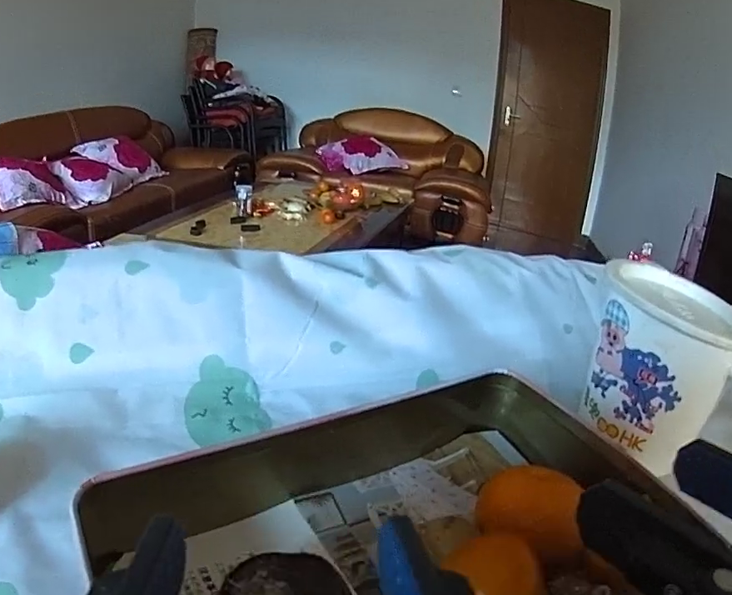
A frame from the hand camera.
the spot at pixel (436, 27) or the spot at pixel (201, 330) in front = The spot at pixel (201, 330)
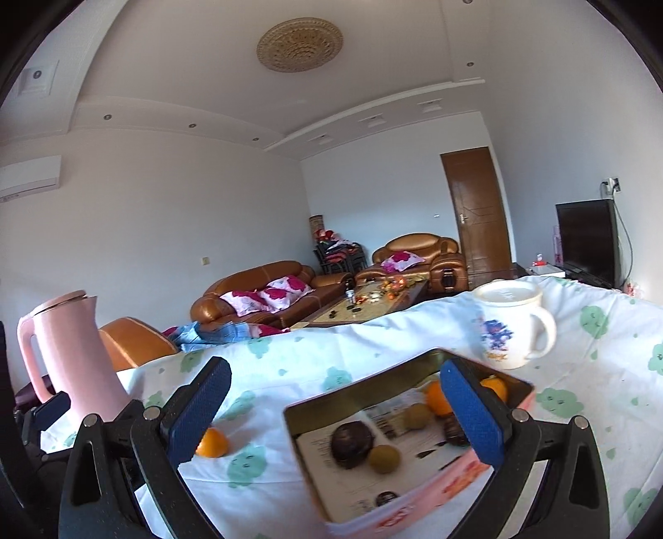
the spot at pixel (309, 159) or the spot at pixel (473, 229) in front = The spot at pixel (473, 229)
